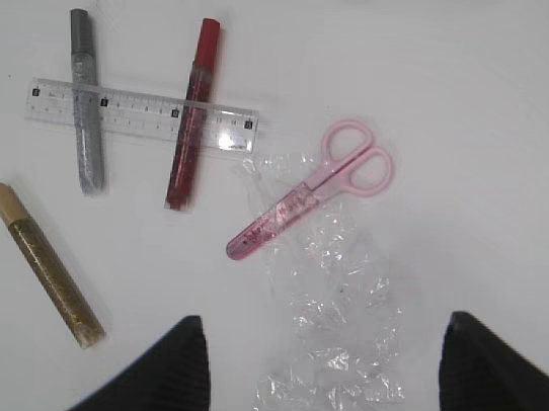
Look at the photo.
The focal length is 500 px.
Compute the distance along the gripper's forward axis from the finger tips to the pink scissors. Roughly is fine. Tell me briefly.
8 in more.
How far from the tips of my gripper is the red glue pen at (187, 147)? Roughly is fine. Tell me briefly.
It measures 9 in.
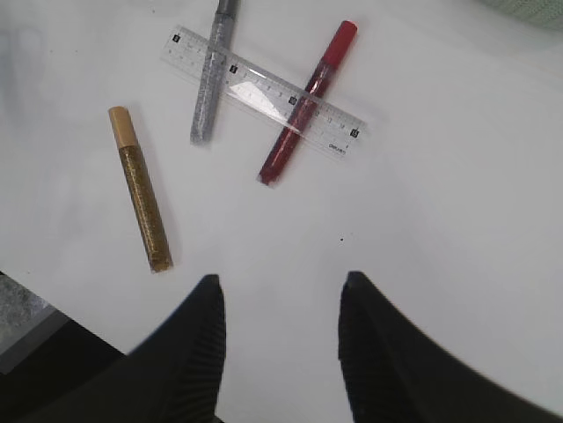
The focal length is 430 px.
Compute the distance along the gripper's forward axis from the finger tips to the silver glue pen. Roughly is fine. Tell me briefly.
10 in more.
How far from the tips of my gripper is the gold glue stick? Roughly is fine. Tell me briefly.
It measures 9 in.
